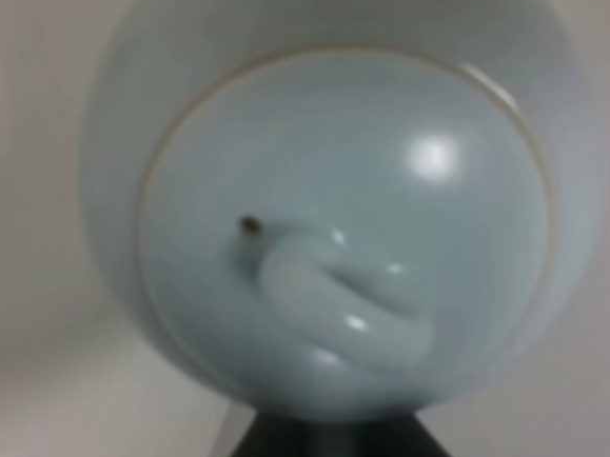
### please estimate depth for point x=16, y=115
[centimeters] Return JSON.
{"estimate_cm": 13.7}

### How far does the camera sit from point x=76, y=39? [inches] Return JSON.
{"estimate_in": 5.5}

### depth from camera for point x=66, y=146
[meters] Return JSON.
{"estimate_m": 0.153}

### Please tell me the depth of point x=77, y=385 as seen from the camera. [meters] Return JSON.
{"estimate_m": 0.200}

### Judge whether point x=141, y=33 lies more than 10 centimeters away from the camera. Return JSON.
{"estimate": true}

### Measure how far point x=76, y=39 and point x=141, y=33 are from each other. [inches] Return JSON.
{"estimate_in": 0.8}

